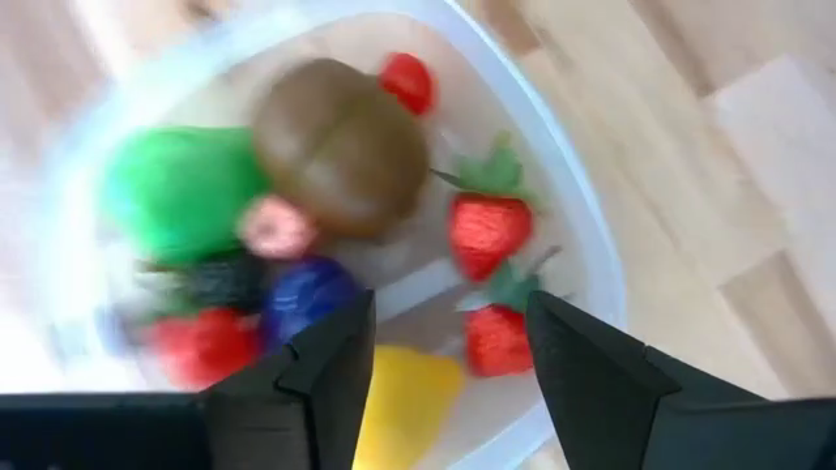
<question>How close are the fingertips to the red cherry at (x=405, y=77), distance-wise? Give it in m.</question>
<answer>0.091 m.</answer>
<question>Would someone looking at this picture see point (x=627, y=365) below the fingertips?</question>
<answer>Yes.</answer>
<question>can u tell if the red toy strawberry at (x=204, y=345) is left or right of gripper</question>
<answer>Left.</answer>
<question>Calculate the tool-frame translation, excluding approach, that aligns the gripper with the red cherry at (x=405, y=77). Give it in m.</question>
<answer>Left: 0.016 m, up: 0.058 m.</answer>
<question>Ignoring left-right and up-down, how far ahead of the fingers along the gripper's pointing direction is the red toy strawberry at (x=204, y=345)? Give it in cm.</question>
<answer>1.2 cm.</answer>
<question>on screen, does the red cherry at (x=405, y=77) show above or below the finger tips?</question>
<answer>Above.</answer>
